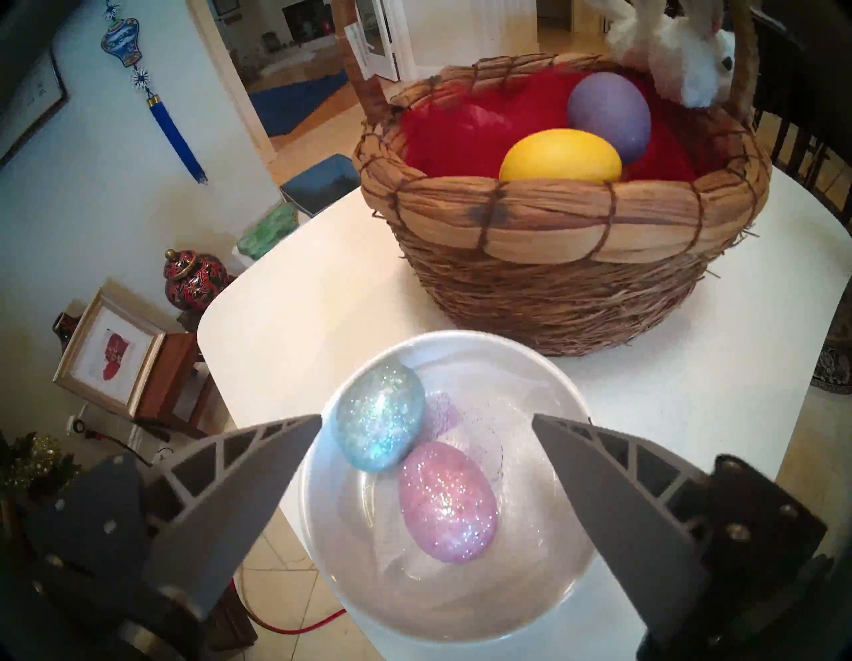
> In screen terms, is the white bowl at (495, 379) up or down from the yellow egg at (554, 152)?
Down
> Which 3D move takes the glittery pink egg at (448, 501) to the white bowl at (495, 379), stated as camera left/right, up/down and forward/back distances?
3cm to the right, 4cm up and 5cm forward
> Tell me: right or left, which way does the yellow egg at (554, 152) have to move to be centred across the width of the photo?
Left
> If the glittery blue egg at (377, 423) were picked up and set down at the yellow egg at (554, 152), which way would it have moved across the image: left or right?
Right
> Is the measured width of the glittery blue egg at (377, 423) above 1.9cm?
Yes
